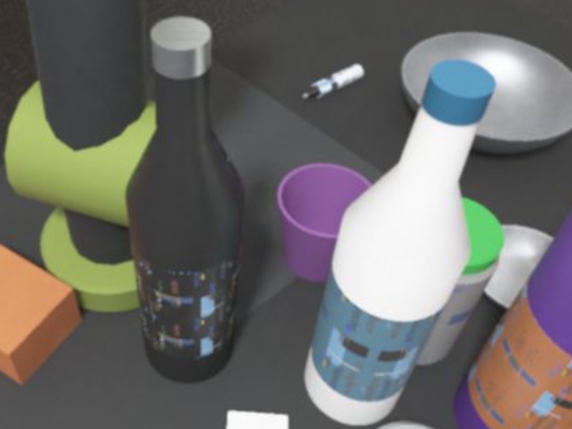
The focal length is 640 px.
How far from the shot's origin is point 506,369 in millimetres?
440

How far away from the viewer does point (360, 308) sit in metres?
0.401

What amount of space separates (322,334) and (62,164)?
0.734 feet

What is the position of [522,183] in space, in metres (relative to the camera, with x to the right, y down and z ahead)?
(0.247, -0.033, 0.711)

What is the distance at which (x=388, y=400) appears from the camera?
0.487 meters

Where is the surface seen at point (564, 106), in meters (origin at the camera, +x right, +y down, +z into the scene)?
(0.307, -0.121, 0.754)

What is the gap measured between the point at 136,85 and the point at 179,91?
0.121m

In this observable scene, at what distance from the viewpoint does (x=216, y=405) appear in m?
0.505

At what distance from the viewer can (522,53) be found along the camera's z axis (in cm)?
79.7

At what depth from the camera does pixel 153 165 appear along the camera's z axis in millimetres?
362

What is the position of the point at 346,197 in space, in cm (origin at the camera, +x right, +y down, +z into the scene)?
(5.4, -1.5, 59.7)

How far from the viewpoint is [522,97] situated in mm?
794

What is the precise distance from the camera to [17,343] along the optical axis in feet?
1.529

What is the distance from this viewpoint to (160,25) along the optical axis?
0.318m
